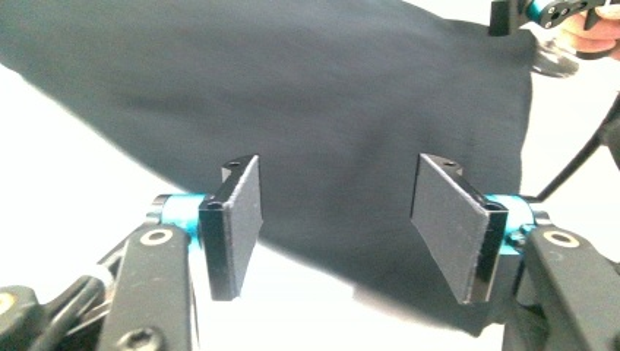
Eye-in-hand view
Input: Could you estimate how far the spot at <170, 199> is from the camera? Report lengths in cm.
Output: 8.8 cm
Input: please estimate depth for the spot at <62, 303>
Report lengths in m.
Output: 0.060 m
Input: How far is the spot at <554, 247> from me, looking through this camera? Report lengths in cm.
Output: 6.8 cm
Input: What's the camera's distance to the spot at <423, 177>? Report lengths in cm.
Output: 11.6 cm
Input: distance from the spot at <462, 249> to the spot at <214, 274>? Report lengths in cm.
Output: 6.4 cm
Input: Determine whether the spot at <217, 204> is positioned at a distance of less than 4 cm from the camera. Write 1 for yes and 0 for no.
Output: 0
